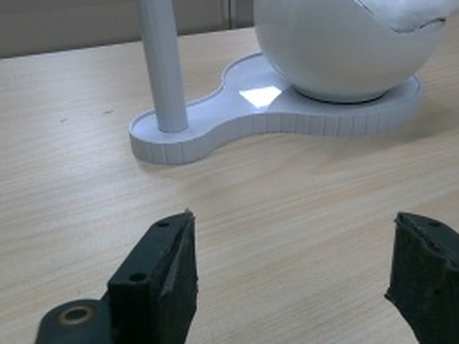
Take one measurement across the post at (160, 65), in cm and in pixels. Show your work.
Real size ≈ 1.8 cm
Endpoints: (148, 67), (179, 63)
Size in the image = √((179 - 148)² + (67 - 63)²) = 31 px
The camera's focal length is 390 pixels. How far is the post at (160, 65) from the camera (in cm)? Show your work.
Depth = focal length · real size / size in the image = 390 · 1.8 / 31 = 22.6 cm
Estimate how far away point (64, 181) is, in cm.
22.2
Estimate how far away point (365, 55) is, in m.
0.23
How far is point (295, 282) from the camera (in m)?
0.16
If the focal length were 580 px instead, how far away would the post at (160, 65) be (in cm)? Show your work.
Depth = focal length · real size / size in the image = 580 · 1.8 / 31 = 33.7 cm
